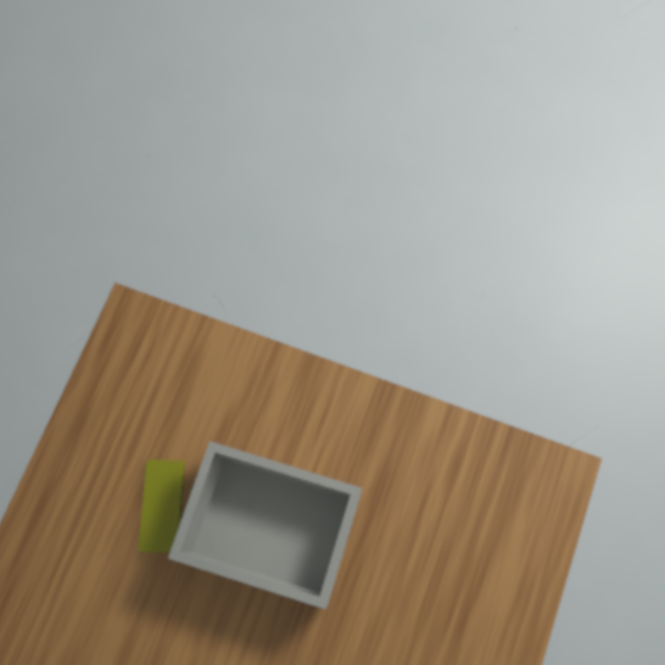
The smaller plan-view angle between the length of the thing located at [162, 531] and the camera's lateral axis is 88°.
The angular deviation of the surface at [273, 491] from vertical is 90°.
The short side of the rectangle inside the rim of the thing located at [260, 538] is 6 cm.
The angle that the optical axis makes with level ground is 73°.
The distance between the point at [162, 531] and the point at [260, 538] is 7 cm.
